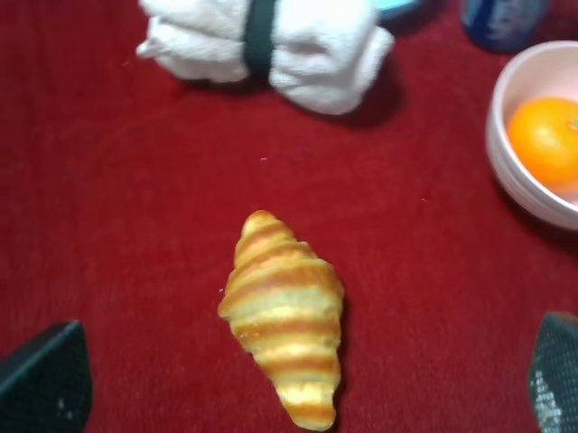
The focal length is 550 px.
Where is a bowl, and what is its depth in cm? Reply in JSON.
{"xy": [505, 162], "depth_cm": 40.4}
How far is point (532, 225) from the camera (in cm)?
45.2
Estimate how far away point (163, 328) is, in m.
0.394
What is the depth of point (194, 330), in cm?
39.6
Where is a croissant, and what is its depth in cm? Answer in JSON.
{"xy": [286, 314], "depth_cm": 35.8}
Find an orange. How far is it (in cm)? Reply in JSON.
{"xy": [545, 137], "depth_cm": 41.7}
